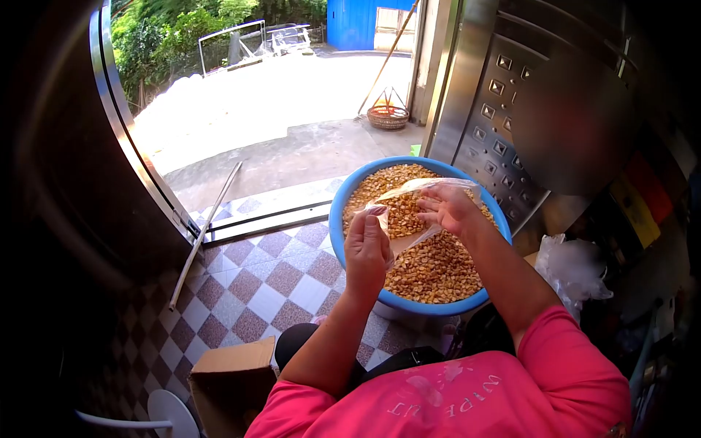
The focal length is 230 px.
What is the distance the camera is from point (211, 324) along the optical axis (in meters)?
0.737

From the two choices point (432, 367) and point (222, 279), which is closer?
point (432, 367)

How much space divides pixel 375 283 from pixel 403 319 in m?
0.640

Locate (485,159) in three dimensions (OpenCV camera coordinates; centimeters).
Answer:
(46.0, -24.6, 72.5)

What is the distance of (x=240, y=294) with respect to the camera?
2.791 ft

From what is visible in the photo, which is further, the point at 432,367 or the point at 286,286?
the point at 286,286

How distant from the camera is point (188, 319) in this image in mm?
724

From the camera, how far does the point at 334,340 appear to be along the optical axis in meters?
0.292

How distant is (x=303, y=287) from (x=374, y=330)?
0.347 metres

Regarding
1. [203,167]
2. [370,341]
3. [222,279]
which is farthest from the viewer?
[203,167]

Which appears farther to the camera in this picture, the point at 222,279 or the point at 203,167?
the point at 203,167

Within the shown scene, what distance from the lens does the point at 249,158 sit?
5.743 feet

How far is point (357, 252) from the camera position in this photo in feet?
0.986

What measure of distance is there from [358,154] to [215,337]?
162.9 cm

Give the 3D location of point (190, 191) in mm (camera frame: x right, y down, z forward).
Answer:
(-1524, -298, 1531)

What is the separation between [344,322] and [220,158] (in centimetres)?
219.0

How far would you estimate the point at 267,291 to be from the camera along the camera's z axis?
0.871m

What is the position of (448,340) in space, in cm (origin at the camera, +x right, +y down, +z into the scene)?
(34.5, 47.1, 77.7)

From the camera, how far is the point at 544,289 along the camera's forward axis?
0.809ft

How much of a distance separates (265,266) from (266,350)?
0.479 meters

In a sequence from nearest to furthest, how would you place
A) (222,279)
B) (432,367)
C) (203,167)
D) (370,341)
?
(432,367) → (370,341) → (222,279) → (203,167)

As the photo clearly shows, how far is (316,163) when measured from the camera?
5.785 ft

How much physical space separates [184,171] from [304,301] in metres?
1.970
